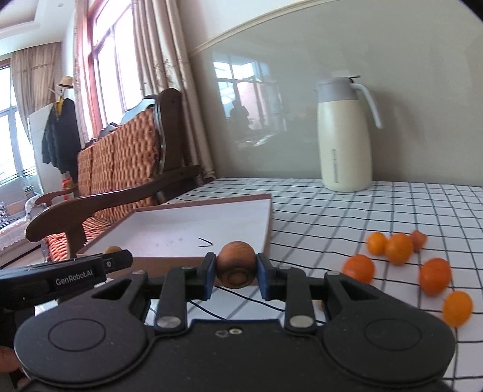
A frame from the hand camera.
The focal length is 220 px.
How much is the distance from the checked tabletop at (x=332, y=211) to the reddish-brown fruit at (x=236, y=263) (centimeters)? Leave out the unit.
34.9
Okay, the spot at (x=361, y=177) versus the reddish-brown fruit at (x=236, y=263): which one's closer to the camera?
reddish-brown fruit at (x=236, y=263)
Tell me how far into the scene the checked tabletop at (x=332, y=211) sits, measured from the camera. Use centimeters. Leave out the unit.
41.6
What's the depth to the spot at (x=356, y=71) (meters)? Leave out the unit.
0.471
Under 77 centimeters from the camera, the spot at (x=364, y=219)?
yes
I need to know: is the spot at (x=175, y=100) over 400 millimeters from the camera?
yes
